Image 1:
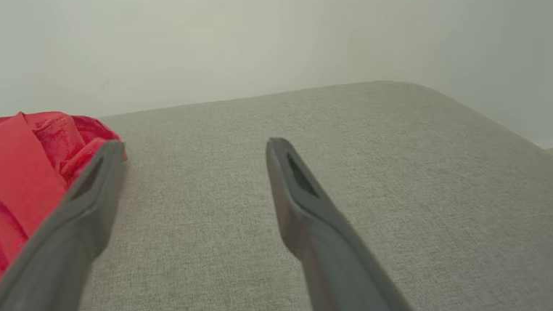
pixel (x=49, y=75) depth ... 55.6 cm
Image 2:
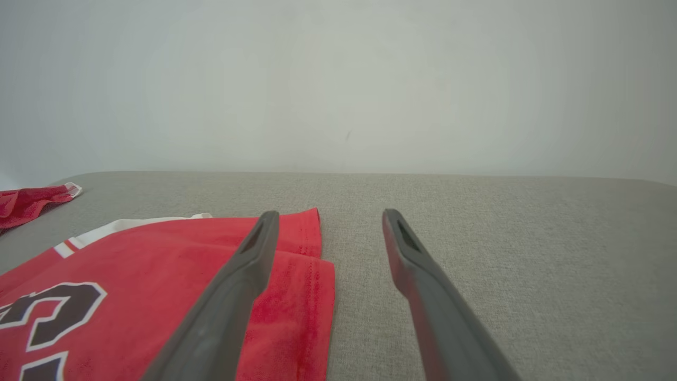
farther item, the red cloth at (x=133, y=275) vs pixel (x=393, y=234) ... the red cloth at (x=133, y=275)
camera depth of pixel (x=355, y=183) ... 35.4 cm
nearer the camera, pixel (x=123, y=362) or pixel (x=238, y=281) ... pixel (x=238, y=281)
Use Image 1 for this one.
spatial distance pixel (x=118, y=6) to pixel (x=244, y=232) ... 47.1 cm
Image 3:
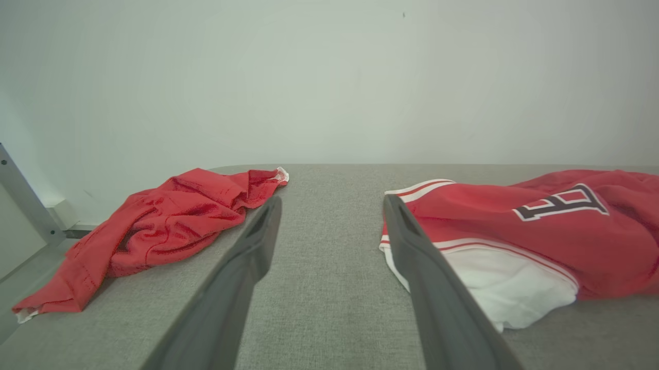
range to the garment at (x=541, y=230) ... 18.2 cm
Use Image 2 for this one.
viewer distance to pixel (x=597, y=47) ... 35.2 cm
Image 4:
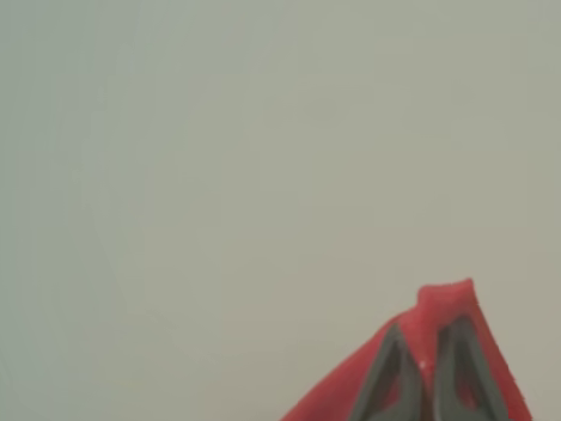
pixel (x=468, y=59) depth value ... 39.5 cm
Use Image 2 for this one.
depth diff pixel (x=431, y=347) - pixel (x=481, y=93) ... -35.5 cm
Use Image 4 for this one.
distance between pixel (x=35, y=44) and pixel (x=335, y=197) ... 28.1 cm
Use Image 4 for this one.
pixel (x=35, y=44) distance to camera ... 56.6 cm
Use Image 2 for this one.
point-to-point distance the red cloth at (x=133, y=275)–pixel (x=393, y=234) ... 17.0 cm
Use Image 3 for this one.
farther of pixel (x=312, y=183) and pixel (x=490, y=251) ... pixel (x=312, y=183)
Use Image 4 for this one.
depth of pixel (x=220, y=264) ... 49.8 cm
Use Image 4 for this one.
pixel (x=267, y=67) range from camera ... 46.5 cm
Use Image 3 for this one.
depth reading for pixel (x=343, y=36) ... 50.4 cm
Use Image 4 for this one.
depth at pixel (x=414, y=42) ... 41.1 cm
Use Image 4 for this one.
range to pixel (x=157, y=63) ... 51.2 cm
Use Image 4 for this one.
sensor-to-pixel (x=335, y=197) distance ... 44.8 cm
